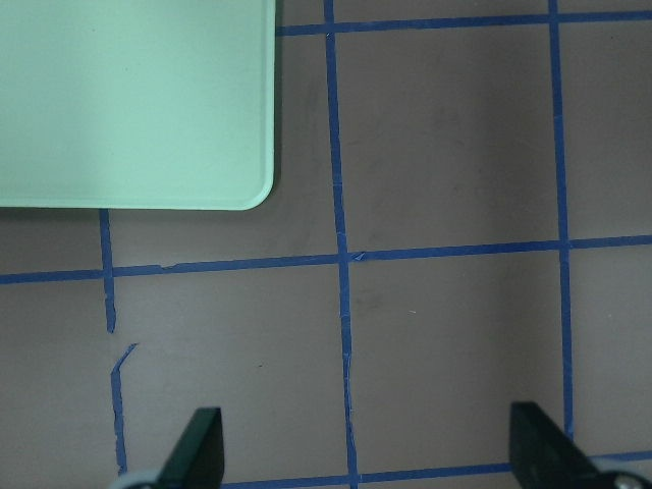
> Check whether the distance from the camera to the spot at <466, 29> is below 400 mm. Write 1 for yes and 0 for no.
0
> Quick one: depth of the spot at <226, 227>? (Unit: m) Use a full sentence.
Along the camera's viewing axis, the spot at <226, 227> is 0.493 m out.
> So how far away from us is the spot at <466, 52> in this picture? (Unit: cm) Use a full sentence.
The spot at <466, 52> is at a depth of 49.2 cm.
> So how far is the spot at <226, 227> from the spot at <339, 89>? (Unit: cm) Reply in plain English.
Straight-line distance, the spot at <226, 227> to the spot at <339, 89>: 18.5 cm.
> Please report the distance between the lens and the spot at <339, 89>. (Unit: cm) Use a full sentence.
The distance from the camera to the spot at <339, 89> is 48.9 cm.
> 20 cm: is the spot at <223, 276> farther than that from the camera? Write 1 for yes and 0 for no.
1
